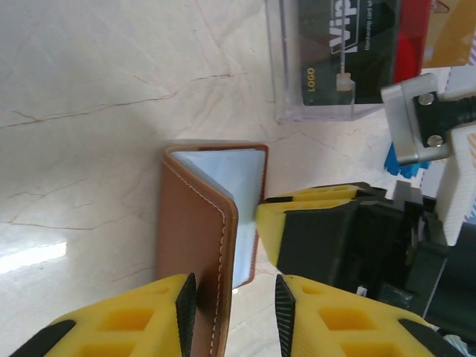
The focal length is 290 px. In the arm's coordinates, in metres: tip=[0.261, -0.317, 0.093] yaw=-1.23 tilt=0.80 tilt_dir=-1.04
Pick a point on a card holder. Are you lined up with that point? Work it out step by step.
Card holder: at (219, 171)
Spot straight below the gripper: (214, 276)
Error right in the picture ≈ 0.053 m
Error up in the picture ≈ 0.015 m
Picture right, in the arm's axes = (cos(yaw), sin(yaw)) = (cos(-1.23), sin(-1.23)) = (0.334, -0.942)
Picture up, in the arm's axes = (-sin(yaw), cos(yaw)) = (0.942, 0.334)
Move = error right × picture right + error up × picture up = 0.053 × (0.334, -0.942) + 0.015 × (0.942, 0.334) = (0.032, -0.045) m
Goal = tip + move = (0.261, -0.317) + (0.032, -0.045) = (0.293, -0.362) m
Distance to move = √(0.032² + (-0.045)²) = 0.055 m
Lined up (within 0.02 m)? 0.055 ≥ 0.02, so no
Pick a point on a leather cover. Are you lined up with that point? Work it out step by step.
Leather cover: at (197, 216)
Spot straight below the gripper: (214, 276)
Error right in the picture ≈ 0.006 m, ignoring height (the point only appears left of the landing spot because of the viewpoint)
Error up in the picture ≈ 0.016 m
Picture right, in the arm's axes = (cos(yaw), sin(yaw)) = (cos(-1.23), sin(-1.23)) = (0.334, -0.942)
Picture up, in the arm's axes = (-sin(yaw), cos(yaw)) = (0.942, 0.334)
Move = error right × picture right + error up × picture up = 0.006 × (0.334, -0.942) + 0.016 × (0.942, 0.334) = (0.017, 0.000) m
Goal = tip + move = (0.261, -0.317) + (0.017, 0.000) = (0.278, -0.317) m
Distance to move = √(0.017² + 0.000²) = 0.017 m
Lined up (within 0.02 m)? 0.017 < 0.02, so yes
